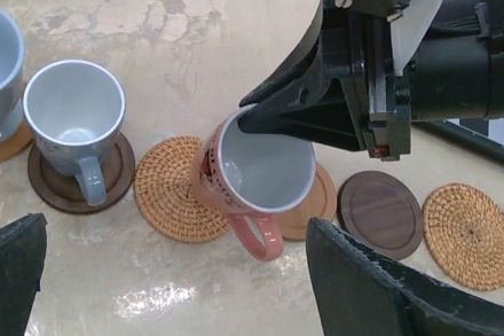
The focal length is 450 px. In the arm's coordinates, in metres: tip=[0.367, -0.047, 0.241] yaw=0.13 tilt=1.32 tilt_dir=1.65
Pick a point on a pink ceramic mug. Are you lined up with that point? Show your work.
Pink ceramic mug: at (254, 177)
Spot straight below the gripper: (132, 315)
Error right in the image ~ 0.073 m
Error up in the image ~ 0.082 m
Image right, in the arm's axes = (cos(yaw), sin(yaw)) = (cos(0.13), sin(0.13)) = (0.992, 0.130)
Image up, in the arm's axes = (-sin(yaw), cos(yaw)) = (-0.130, 0.992)
Move = error right * image right + error up * image up = 0.073 * (0.992, 0.130) + 0.082 * (-0.130, 0.992) = (0.062, 0.091) m
New position = tip + move = (0.367, -0.047) + (0.062, 0.091) = (0.429, 0.044) m
Length of the move = sqrt(0.062**2 + 0.091**2) = 0.110 m
Lined up (within 0.02 m)? 0.110 >= 0.02, so no
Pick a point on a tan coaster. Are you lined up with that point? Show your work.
Tan coaster: at (167, 203)
Spot straight below the gripper: (132, 315)
Error right in the image ~ 0.024 m
Error up in the image ~ 0.092 m
Image right, in the arm's axes = (cos(yaw), sin(yaw)) = (cos(0.13), sin(0.13)) = (0.992, 0.130)
Image up, in the arm's axes = (-sin(yaw), cos(yaw)) = (-0.130, 0.992)
Move = error right * image right + error up * image up = 0.024 * (0.992, 0.130) + 0.092 * (-0.130, 0.992) = (0.012, 0.094) m
New position = tip + move = (0.367, -0.047) + (0.012, 0.094) = (0.379, 0.047) m
Length of the move = sqrt(0.012**2 + 0.094**2) = 0.095 m
Lined up (within 0.02 m)? 0.095 >= 0.02, so no
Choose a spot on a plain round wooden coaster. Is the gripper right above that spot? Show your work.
Plain round wooden coaster: at (321, 203)
Spot straight below the gripper: (132, 315)
Error right in the image ~ 0.168 m
Error up in the image ~ 0.101 m
Image right, in the arm's axes = (cos(yaw), sin(yaw)) = (cos(0.13), sin(0.13)) = (0.992, 0.130)
Image up, in the arm's axes = (-sin(yaw), cos(yaw)) = (-0.130, 0.992)
Move = error right * image right + error up * image up = 0.168 * (0.992, 0.130) + 0.101 * (-0.130, 0.992) = (0.154, 0.122) m
New position = tip + move = (0.367, -0.047) + (0.154, 0.122) = (0.521, 0.075) m
Length of the move = sqrt(0.154**2 + 0.122**2) = 0.196 m
Lined up (within 0.02 m)? 0.196 >= 0.02, so no
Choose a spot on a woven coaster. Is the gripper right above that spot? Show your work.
Woven coaster: at (471, 237)
Spot straight below the gripper: (132, 315)
Error right in the image ~ 0.327 m
Error up in the image ~ 0.077 m
Image right, in the arm's axes = (cos(yaw), sin(yaw)) = (cos(0.13), sin(0.13)) = (0.992, 0.130)
Image up, in the arm's axes = (-sin(yaw), cos(yaw)) = (-0.130, 0.992)
Move = error right * image right + error up * image up = 0.327 * (0.992, 0.130) + 0.077 * (-0.130, 0.992) = (0.314, 0.119) m
New position = tip + move = (0.367, -0.047) + (0.314, 0.119) = (0.681, 0.072) m
Length of the move = sqrt(0.314**2 + 0.119**2) = 0.336 m
Lined up (within 0.02 m)? 0.336 >= 0.02, so no
